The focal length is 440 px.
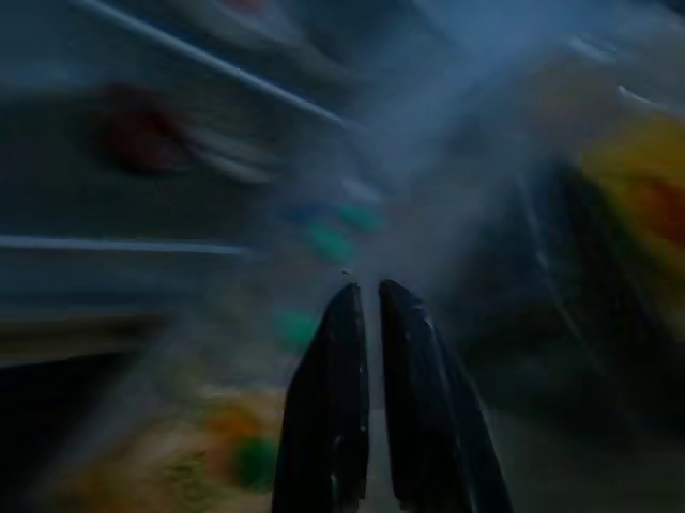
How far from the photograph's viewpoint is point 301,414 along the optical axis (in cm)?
7.3

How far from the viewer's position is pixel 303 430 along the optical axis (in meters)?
0.07

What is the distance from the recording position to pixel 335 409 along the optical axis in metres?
0.07

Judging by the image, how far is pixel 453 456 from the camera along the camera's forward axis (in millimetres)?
64

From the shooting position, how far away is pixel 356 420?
0.230ft

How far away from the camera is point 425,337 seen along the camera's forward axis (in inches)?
3.15

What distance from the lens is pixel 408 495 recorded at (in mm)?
70

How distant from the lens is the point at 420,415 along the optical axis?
69mm

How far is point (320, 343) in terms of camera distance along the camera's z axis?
83 millimetres
